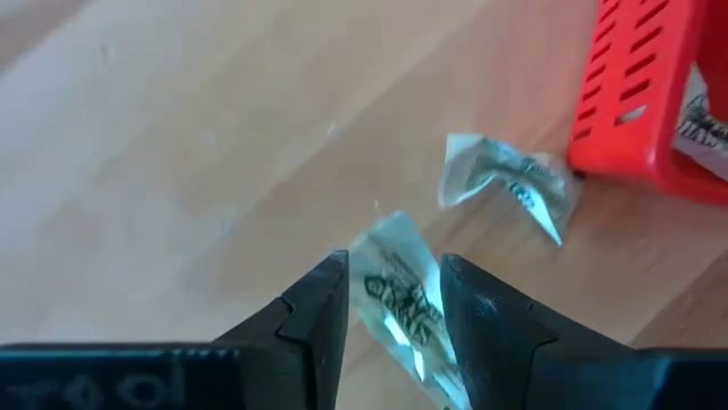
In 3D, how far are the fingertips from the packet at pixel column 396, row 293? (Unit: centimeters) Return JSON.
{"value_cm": 2.1}

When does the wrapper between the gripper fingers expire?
I can't tell its expiry date from this photo.

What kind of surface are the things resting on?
A light brown, wood-like surface.

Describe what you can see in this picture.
Two dark gripper fingers reach in from the bottom, on either side of a small shiny wrapper with dark printing. Another crumpled wrapper lies nearby, next to a red plastic basket with slots in its side. The basket, partly cut off at the upper right, has another printed wrapper inside it.

